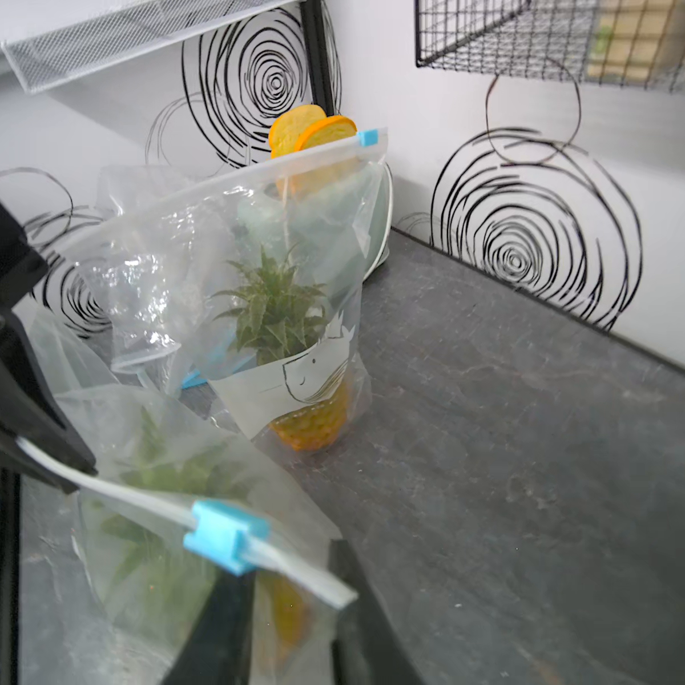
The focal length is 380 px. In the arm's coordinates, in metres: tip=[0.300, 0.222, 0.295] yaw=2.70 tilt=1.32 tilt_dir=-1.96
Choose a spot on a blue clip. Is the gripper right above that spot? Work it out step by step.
Blue clip: pixel (227, 540)
Where the gripper would land: (292, 559)
Offset right in the image ~ -0.011 m
Offset up in the image ~ -0.003 m
Image right, in the arm's axes = (cos(yaw), sin(yaw)) = (cos(2.70), sin(2.70)) = (-0.904, 0.427)
Image up, in the arm's axes = (-sin(yaw), cos(yaw)) = (-0.427, -0.904)
Move = offset right * image right + offset up * image up = -0.011 * (-0.904, 0.427) + (-0.003) * (-0.427, -0.904) = (0.011, -0.002) m
New position = tip + move = (0.300, 0.222) + (0.011, -0.002) = (0.311, 0.220) m
Distance to move = sqrt(0.011**2 + (-0.002)**2) = 0.011 m
Lined up (within 0.02 m)? 0.011 < 0.02, so yes
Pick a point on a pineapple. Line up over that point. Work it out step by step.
Pineapple: pixel (280, 317)
Where the gripper would land: (292, 559)
Offset right in the image ~ -0.032 m
Offset up in the image ~ 0.223 m
Image right, in the arm's axes = (cos(yaw), sin(yaw)) = (cos(2.70), sin(2.70)) = (-0.904, 0.427)
Image up, in the arm's axes = (-sin(yaw), cos(yaw)) = (-0.427, -0.904)
Move = offset right * image right + offset up * image up = -0.032 * (-0.904, 0.427) + 0.223 * (-0.427, -0.904) = (-0.066, -0.215) m
New position = tip + move = (0.300, 0.222) + (-0.066, -0.215) = (0.234, 0.007) m
Distance to move = sqrt((-0.066)**2 + (-0.215)**2) = 0.225 m
Lined up before moving (within 0.02 m)? 0.225 >= 0.02, so no
